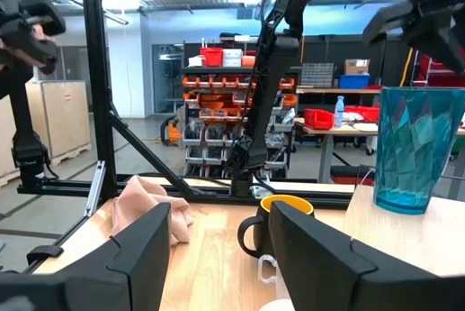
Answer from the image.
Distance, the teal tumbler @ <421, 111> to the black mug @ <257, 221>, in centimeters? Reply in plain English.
A string stretched from the teal tumbler @ <421, 111> to the black mug @ <257, 221> would measure 26.4 cm.
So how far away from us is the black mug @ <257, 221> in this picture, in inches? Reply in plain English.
From the lens, the black mug @ <257, 221> is about 18.8 in away.
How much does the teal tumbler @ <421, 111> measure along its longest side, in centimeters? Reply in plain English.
Judging from the image, the teal tumbler @ <421, 111> is about 15.5 cm long.
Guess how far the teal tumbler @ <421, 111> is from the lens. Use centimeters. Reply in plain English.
The estimated depth of the teal tumbler @ <421, 111> from the camera is 33.6 cm.
